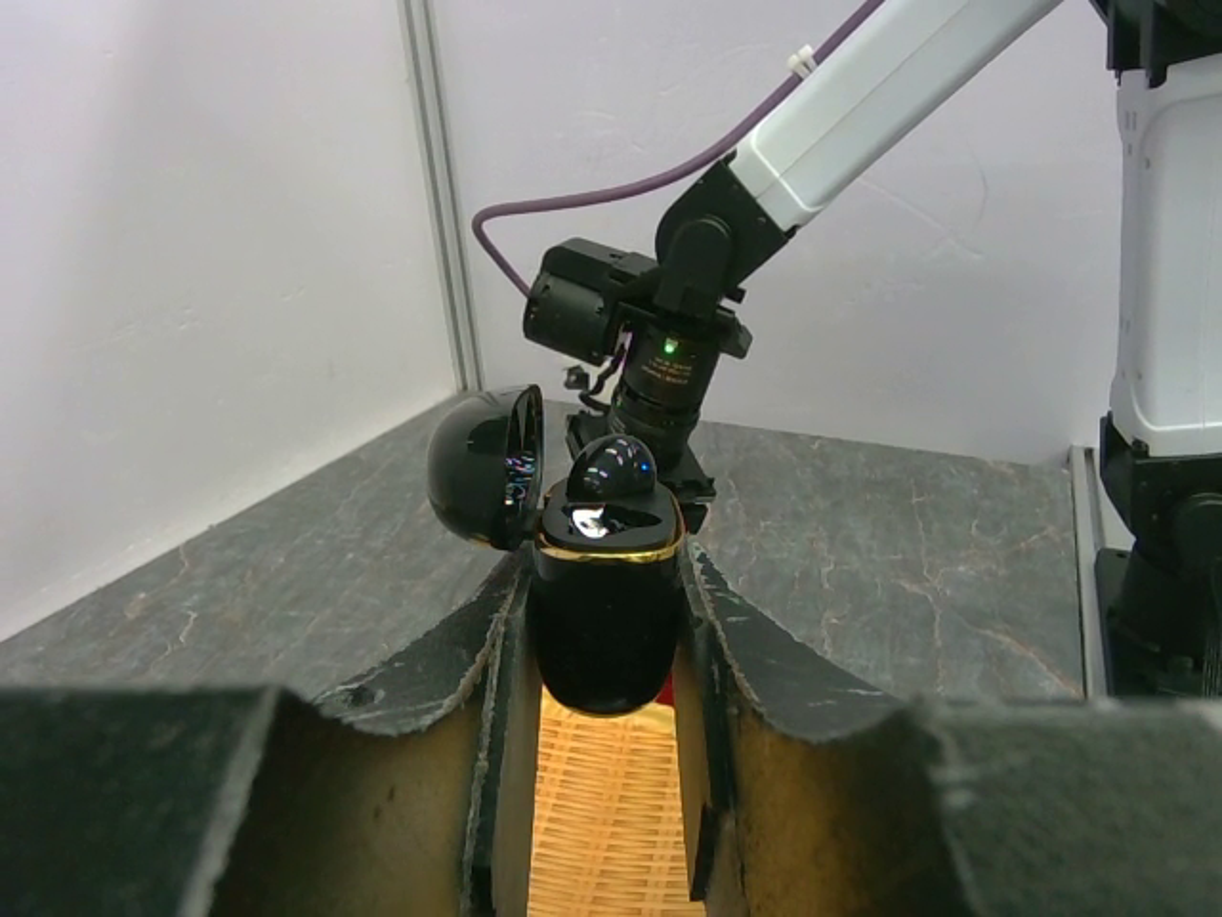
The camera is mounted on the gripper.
1. Can I get the width of the glossy black rounded bud seen at 613,469? Measure in meters.
0.014 m
2. depth of the glossy black rounded bud seen at 613,469
A: 0.126 m B: 0.060 m C: 0.555 m D: 0.265 m
A
